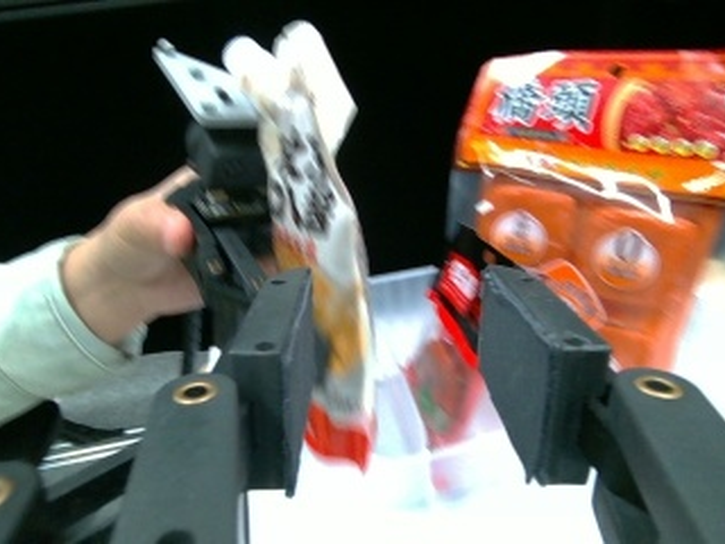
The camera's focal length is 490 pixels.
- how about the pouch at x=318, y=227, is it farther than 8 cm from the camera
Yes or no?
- yes
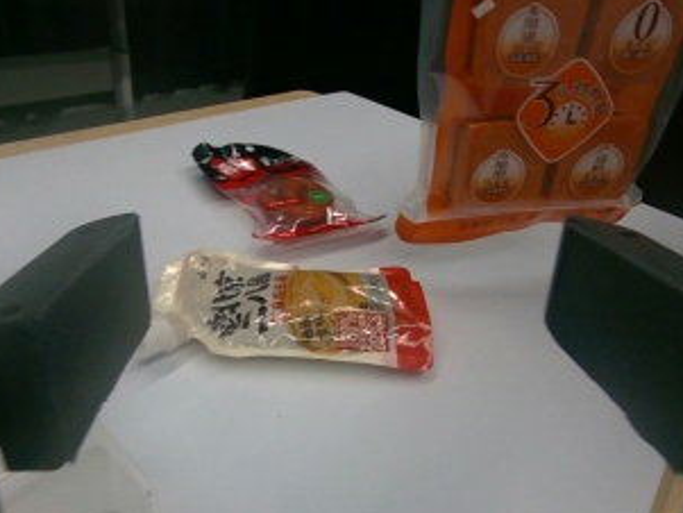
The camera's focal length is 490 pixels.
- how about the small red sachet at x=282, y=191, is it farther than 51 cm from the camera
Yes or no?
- no
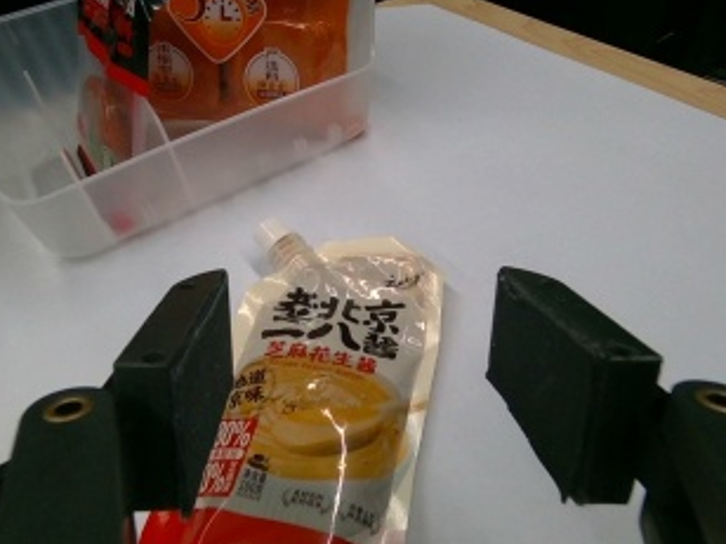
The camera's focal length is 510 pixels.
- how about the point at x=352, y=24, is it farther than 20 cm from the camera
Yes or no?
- yes
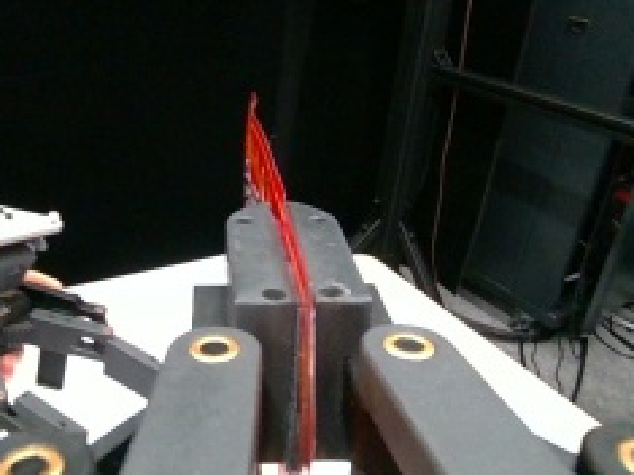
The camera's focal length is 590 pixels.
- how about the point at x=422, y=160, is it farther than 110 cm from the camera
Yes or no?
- yes
